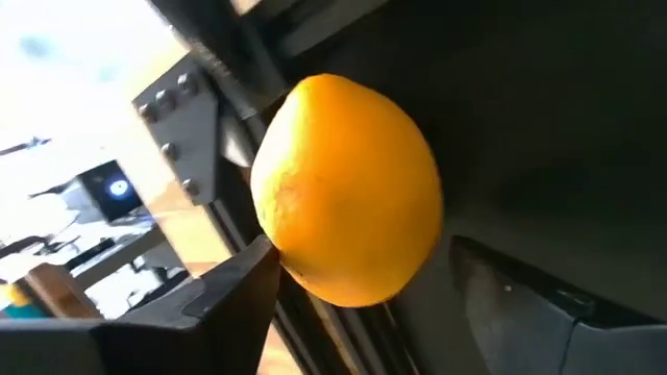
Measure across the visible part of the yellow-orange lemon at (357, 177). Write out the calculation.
Physical size: about 5.5 cm
Edges: (292, 276), (402, 110)
Apparent size = sqrt((402 - 292)^2 + (276 - 110)^2) = 199 px
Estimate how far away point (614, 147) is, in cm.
7.9
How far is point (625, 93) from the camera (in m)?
0.073
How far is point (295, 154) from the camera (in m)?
0.082
